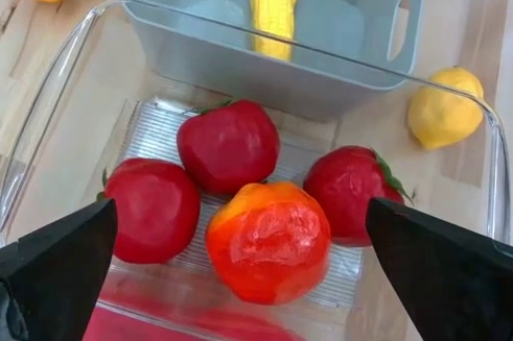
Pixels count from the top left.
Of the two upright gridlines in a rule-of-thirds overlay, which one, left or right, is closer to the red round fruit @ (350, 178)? Right
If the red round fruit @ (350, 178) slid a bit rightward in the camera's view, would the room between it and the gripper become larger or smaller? Larger
